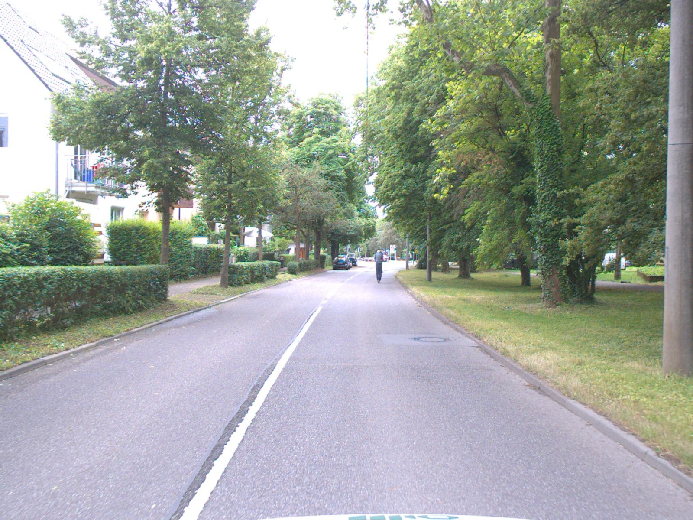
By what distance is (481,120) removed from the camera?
70.6 feet

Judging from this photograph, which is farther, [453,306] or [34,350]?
[453,306]

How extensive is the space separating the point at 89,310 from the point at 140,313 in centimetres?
308

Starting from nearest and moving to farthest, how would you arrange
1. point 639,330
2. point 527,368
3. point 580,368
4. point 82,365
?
point 580,368, point 527,368, point 82,365, point 639,330

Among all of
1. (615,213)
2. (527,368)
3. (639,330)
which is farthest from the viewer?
(639,330)

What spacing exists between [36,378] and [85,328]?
14.5 ft

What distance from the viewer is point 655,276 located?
39.4m

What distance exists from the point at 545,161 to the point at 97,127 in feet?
37.5

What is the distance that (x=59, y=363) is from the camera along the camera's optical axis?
1020 centimetres

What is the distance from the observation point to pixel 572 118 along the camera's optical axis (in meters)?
21.6

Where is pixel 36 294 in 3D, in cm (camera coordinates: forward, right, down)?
(1137, -497, 52)

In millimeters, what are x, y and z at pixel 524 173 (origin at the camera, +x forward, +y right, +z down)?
(21565, 5538, -2559)

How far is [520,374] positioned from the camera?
933 centimetres

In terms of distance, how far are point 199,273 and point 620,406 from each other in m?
32.1

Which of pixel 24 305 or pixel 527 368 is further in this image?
pixel 24 305

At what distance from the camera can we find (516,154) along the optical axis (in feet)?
68.4

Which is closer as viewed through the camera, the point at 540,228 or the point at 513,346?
the point at 513,346

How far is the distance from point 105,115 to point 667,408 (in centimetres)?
1538

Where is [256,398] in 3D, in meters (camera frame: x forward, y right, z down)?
(7.81, -1.00, 1.46)

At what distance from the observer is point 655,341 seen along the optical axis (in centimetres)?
1203

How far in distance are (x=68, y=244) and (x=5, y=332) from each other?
10504 mm

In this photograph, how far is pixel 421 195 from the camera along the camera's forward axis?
110ft

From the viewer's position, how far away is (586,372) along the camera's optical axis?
27.7ft
